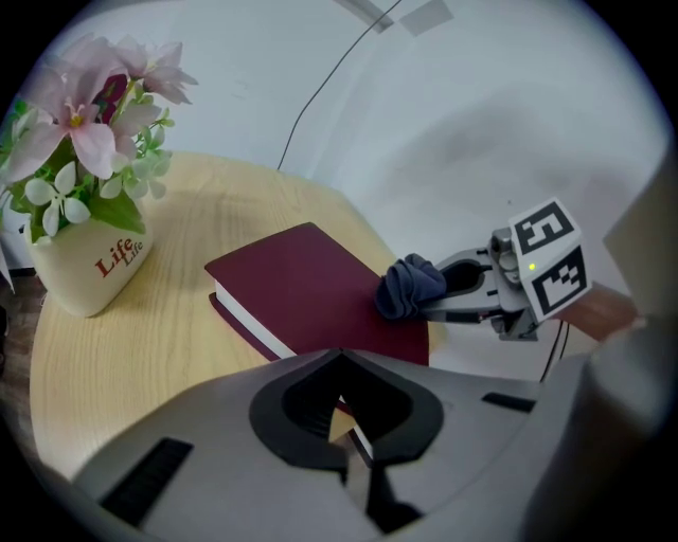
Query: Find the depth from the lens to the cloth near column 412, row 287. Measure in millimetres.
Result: approximately 148 millimetres
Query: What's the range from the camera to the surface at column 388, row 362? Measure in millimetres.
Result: approximately 84 millimetres
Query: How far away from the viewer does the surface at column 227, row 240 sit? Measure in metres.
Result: approximately 0.179 metres
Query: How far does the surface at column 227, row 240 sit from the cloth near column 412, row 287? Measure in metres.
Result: approximately 0.225 metres
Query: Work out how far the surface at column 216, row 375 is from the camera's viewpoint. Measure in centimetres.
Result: approximately 9.3 centimetres
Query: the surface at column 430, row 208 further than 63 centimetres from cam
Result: nope
